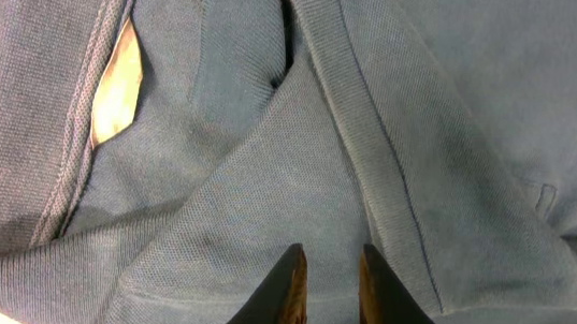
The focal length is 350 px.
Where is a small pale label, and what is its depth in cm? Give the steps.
Pixel: (115, 84)
Endpoints: (107, 139), (131, 20)
Span in pixels = √((131 − 107)² + (139 − 20)²) = 121 px
True span ≈ 4.8 cm
Depth = focal length × true span / span in pixels = 350 × 4.8 / 121 = 13.9 cm
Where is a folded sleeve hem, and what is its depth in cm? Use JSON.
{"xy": [357, 127], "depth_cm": 14.9}
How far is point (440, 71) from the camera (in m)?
0.156
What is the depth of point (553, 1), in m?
0.176
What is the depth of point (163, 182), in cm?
14.9
